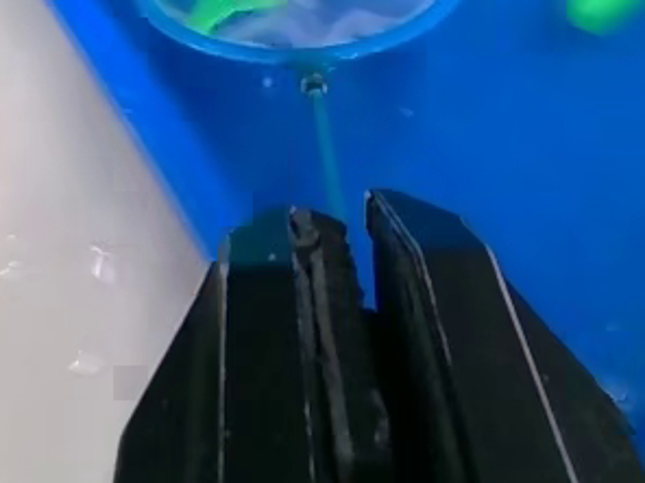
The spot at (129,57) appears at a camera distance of 19.8 cm.
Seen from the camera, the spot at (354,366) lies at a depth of 6.8 cm.
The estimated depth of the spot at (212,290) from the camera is 7.3 cm.
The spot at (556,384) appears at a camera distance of 6.6 cm.
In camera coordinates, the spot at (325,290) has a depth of 7.4 cm.
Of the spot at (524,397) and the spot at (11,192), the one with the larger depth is the spot at (11,192).
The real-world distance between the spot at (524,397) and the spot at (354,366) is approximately 1.3 cm.
